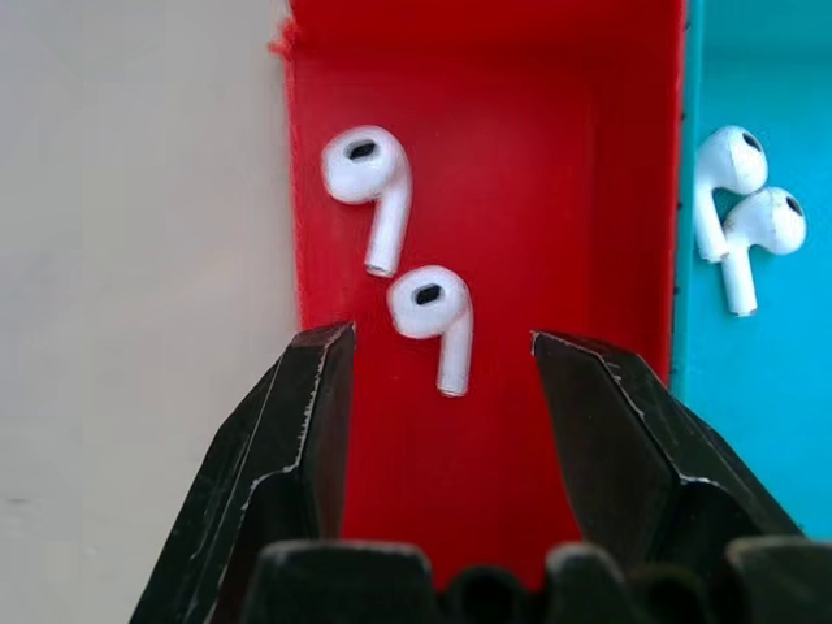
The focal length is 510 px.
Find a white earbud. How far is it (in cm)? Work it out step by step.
Pixel: (429, 299)
Endpoints: (421, 269), (452, 396)
Size in pixels = sqrt((452 - 421)**2 + (396 - 269)**2) = 131 px
Real size ~ 3.5 cm
Distance = focal length * real size / size in pixels = 510 * 3.5 / 131 = 13.6 cm
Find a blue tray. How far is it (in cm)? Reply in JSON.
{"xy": [752, 376], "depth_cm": 15.5}
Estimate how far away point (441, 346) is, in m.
0.136
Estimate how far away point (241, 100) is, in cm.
13.2
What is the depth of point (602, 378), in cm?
7.6
